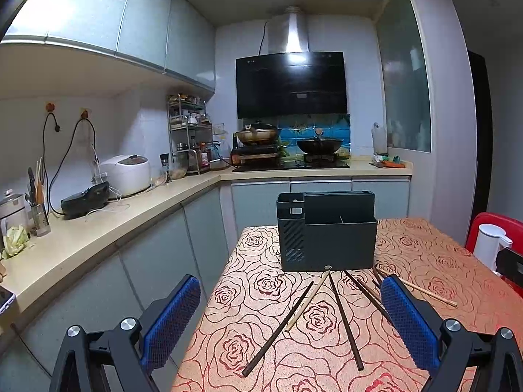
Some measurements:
Query: I'm about to grab the black box at (324, 229). How wide is it, in m?
Result: roughly 0.207 m
Query: Not the pixel distance, the real one: how far is the rice cooker at (127, 174) from the black box at (324, 229), in m?
Result: roughly 0.997 m
Query: The dark patterned chopstick at (257, 357) or the black box at (324, 229): which one is farther away from the camera?
Result: the black box
Query: What distance separates the rice cooker at (127, 174) from the camera, in m?
Result: roughly 0.894 m
